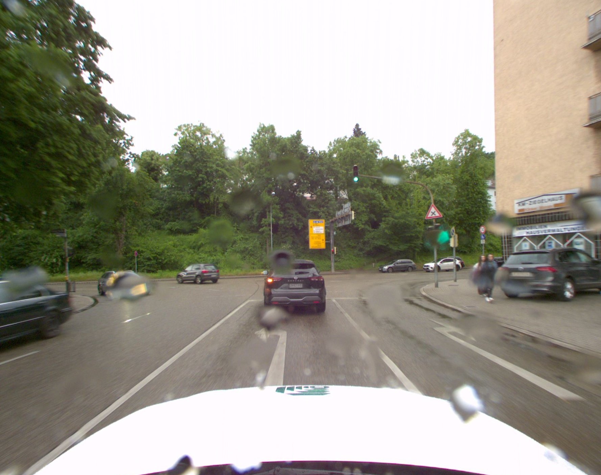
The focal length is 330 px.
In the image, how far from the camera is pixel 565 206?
1355 cm

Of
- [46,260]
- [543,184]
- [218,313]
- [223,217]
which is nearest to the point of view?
[218,313]

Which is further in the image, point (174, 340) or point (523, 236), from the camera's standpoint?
point (523, 236)

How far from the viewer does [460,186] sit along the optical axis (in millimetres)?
51059

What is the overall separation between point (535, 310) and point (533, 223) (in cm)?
791

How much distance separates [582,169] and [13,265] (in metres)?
54.3

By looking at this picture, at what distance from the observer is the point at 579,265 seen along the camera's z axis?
10.4 metres

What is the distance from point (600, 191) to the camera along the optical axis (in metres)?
12.0

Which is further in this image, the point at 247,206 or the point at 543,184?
the point at 247,206

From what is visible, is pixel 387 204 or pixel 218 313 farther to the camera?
pixel 387 204

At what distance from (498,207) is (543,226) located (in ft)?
7.40

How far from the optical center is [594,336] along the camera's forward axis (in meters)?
6.08

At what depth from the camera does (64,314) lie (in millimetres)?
7953

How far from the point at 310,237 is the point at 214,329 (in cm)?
3258

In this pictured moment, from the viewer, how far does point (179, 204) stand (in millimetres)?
49960

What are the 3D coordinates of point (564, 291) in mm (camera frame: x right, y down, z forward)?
(7924, 1631, 9825)

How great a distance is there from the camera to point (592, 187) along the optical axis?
12.4m

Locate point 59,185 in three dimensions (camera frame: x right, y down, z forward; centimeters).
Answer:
(-716, -152, 980)

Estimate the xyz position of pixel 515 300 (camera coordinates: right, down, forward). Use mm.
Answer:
(7047, 2046, 10725)

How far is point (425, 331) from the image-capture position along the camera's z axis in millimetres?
6956

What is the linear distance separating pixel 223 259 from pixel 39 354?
3624cm

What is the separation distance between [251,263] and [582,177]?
34543 mm

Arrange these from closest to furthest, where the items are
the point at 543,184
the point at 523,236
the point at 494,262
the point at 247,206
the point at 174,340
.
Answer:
the point at 174,340, the point at 494,262, the point at 543,184, the point at 523,236, the point at 247,206
